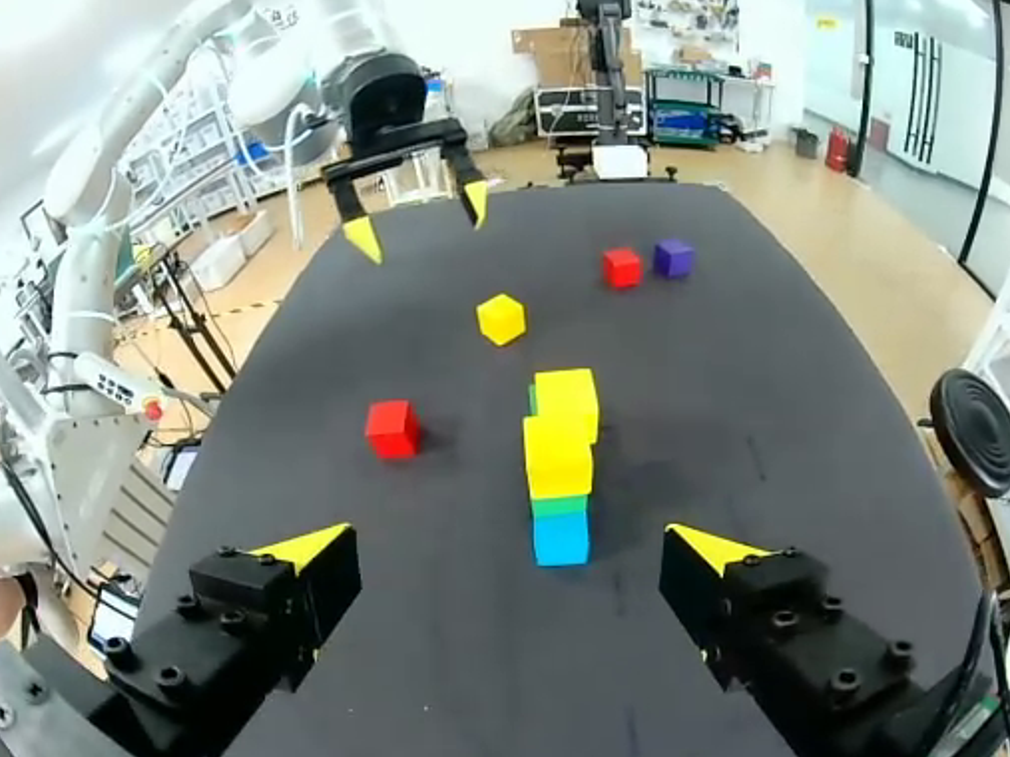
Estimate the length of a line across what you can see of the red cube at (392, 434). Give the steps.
True size ≈ 4.3 cm
Edge pixels: (392, 401), (392, 459)
Apparent size = 459 − 401 = 58 px
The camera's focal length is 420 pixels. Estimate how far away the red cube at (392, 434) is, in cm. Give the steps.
Distance = focal length × true size ÷ apparent size = 420 × 4.3 ÷ 58 = 31.1 cm
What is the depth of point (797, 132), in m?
3.237
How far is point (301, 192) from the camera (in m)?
3.644
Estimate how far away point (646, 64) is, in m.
3.139
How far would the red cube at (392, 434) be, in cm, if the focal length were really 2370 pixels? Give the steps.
Distance = focal length × true size ÷ apparent size = 2370 × 4.3 ÷ 58 = 175.7 cm
